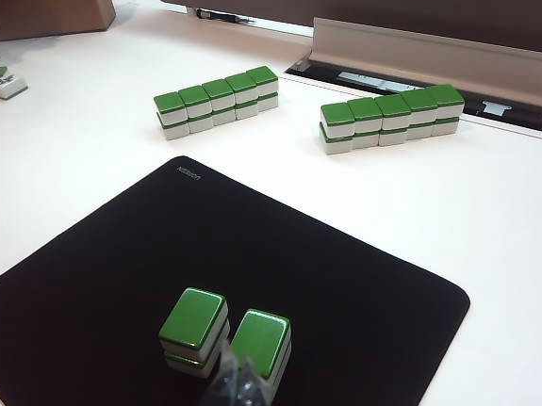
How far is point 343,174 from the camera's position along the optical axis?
487 millimetres

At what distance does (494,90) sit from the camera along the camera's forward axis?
592 millimetres

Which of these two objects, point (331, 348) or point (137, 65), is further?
point (137, 65)

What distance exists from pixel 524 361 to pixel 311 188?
0.250 meters

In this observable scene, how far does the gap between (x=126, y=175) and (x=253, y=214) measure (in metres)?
0.176

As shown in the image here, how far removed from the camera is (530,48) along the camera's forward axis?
0.572 meters

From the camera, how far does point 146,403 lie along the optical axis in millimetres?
312

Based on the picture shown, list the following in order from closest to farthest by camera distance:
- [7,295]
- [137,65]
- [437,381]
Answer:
1. [437,381]
2. [7,295]
3. [137,65]

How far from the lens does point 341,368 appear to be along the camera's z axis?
319mm

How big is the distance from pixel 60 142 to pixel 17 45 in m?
0.424

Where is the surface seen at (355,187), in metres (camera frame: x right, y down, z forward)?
(0.093, -0.017, 0.469)

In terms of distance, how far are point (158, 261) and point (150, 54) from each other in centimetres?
50.3

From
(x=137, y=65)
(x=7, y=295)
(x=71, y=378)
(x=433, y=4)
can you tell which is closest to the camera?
(x=71, y=378)

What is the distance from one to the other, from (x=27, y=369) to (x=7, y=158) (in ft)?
1.082

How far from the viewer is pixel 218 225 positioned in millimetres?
437

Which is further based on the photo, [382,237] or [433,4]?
[433,4]

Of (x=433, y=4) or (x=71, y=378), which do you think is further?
(x=433, y=4)

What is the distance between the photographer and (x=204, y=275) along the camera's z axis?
15.40 inches

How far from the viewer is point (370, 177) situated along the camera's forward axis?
479 mm

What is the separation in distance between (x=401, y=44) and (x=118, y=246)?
492mm

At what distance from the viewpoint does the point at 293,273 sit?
15.17 inches

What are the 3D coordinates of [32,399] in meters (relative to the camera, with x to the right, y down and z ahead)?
(-0.175, 0.145, 0.321)

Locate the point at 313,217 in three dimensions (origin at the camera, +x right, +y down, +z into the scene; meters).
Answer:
(0.044, 0.015, 0.441)
